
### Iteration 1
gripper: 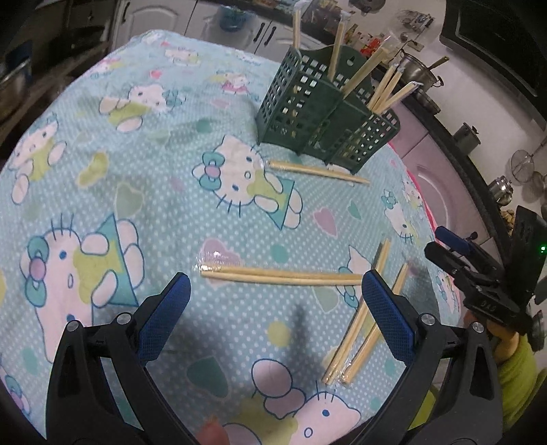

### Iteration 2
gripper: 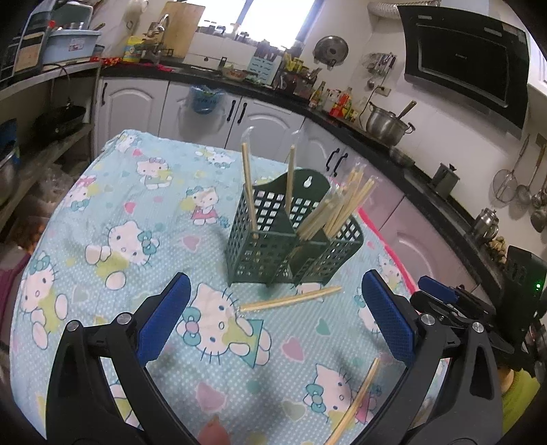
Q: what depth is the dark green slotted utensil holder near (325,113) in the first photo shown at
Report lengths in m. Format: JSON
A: {"estimate_m": 0.222}
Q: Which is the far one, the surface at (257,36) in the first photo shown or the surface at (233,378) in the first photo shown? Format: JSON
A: {"estimate": "surface at (257,36) in the first photo shown"}
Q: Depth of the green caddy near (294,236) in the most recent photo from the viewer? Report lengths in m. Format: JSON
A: {"estimate_m": 0.244}
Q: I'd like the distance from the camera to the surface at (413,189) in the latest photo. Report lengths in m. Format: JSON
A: {"estimate_m": 0.551}
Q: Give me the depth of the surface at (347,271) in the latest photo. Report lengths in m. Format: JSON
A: {"estimate_m": 0.391}
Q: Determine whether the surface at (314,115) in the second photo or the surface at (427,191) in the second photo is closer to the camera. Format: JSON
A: {"estimate": "surface at (427,191) in the second photo"}
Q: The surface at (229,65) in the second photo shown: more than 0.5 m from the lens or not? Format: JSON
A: {"estimate": true}
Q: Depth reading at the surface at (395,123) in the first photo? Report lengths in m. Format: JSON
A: {"estimate_m": 0.245}
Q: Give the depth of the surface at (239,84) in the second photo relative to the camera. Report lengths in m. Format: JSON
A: {"estimate_m": 1.048}
